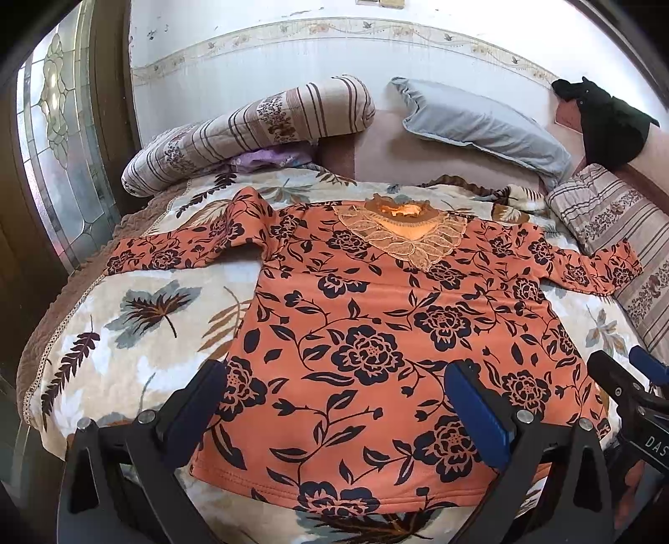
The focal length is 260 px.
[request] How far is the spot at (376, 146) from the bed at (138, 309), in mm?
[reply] 661
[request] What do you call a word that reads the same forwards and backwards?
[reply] A palindrome
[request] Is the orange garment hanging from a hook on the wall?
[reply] No, it is spread out flat on the bed.
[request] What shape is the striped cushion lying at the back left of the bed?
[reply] It is a long cylinder, like a bolster.
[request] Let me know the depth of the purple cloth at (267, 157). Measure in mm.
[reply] 574
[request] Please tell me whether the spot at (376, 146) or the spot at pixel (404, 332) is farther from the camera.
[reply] spot at (376, 146)
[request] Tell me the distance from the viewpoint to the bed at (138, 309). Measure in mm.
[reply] 301
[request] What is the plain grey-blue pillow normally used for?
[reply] It is normally used to support the head while resting or sleeping.
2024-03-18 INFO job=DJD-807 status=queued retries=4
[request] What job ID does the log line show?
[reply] The job ID is DJD-807.
